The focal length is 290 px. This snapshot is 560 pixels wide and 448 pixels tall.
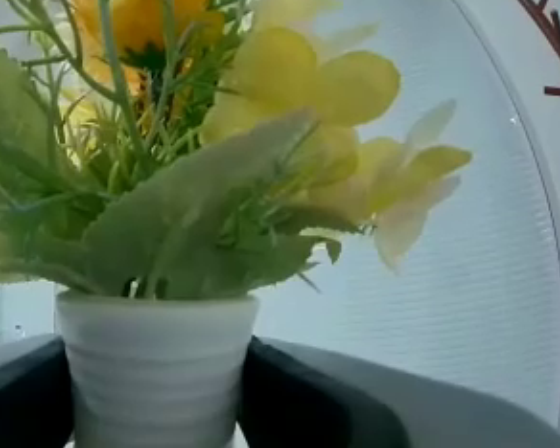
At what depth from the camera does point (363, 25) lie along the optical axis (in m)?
0.834

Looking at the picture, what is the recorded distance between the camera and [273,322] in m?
0.888

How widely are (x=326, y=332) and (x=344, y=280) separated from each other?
5.88 inches

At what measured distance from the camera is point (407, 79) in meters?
0.792

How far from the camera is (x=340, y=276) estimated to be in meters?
0.833

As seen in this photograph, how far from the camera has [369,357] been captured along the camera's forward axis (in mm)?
784

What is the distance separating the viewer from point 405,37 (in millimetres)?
791

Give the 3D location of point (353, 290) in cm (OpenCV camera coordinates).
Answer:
(20.0, 17.5, 81.9)

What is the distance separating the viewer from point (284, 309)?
0.880 meters

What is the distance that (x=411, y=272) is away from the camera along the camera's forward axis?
771mm

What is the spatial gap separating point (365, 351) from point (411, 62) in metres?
0.787

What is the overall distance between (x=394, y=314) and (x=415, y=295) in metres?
0.070

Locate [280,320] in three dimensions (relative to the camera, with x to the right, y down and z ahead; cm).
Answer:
(1.2, 28.5, 88.1)

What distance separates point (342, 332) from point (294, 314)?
0.461ft

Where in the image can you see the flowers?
[185,102]
